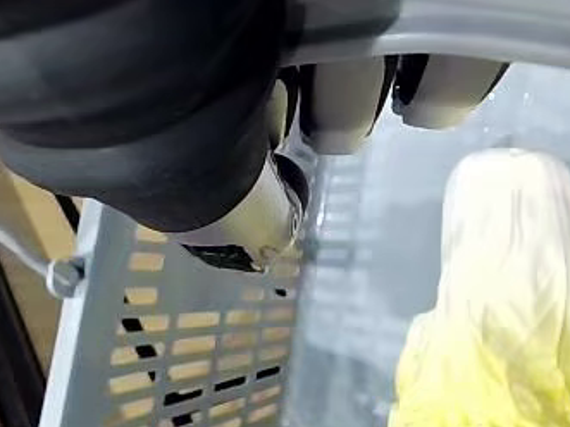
Looking through the camera, the basket at (176, 364) is about 26.6 centimetres away.
The surface at (145, 143) and the basket at (176, 364) sit about 22.6 centimetres from each other.
The surface at (145, 143) appears at a camera distance of 6.2 centimetres.
The surface at (285, 288) has a depth from the camera of 33.4 centimetres.
